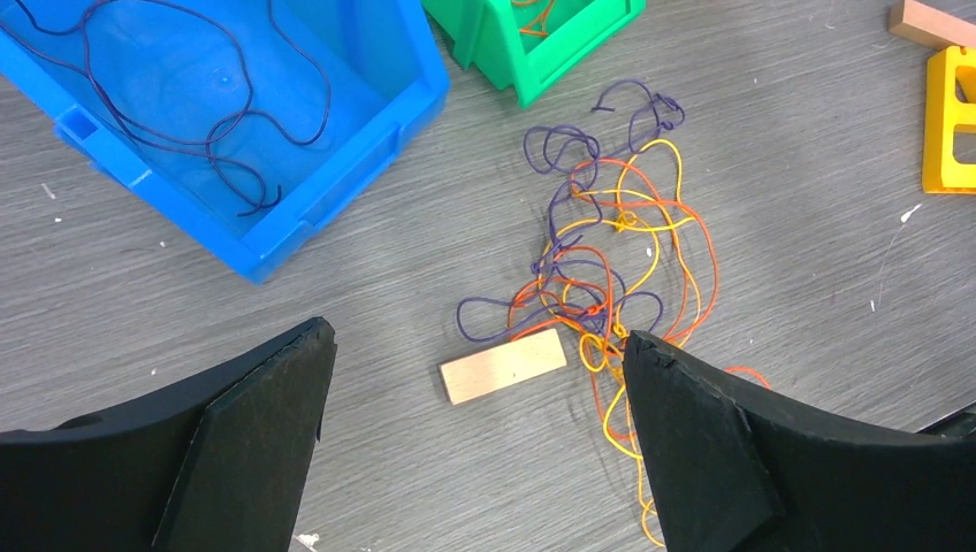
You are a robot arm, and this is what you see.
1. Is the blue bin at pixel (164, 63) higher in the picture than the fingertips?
Yes
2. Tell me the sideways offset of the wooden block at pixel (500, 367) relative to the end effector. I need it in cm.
1.1cm right
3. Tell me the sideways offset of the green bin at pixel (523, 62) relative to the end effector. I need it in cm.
2.5cm right
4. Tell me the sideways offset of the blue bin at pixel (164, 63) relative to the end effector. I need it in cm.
19.4cm left
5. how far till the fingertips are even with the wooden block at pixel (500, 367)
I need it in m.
Approx. 0.068m
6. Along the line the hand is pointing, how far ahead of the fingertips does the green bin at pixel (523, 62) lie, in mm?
Approx. 205mm
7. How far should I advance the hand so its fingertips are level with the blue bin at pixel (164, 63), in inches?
Approx. 8.3in
